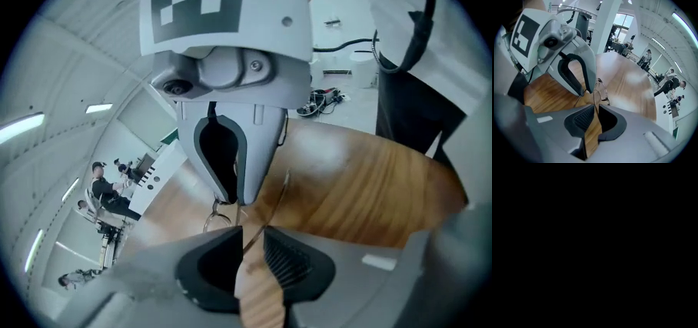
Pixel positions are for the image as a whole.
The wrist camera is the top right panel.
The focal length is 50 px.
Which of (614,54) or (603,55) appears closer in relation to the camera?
(603,55)

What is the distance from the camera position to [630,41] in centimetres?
339.6

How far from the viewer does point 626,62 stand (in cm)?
45.3

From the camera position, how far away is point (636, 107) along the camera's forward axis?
151 millimetres

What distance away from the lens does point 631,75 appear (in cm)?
30.3

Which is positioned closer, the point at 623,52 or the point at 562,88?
the point at 562,88

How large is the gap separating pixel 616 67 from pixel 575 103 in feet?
1.040

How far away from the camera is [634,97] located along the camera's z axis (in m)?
0.182

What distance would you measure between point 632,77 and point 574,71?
0.356 meters

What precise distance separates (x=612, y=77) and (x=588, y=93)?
140 mm

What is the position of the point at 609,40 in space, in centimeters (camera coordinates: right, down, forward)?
(35.7, -111.3, 105.2)

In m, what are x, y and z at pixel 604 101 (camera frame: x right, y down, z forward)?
(0.027, 0.067, 0.146)

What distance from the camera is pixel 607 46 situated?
1.179m

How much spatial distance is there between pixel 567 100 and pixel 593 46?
101.9cm

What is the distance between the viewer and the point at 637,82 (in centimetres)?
26.7

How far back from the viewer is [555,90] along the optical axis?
12.3cm

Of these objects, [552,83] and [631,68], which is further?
[631,68]
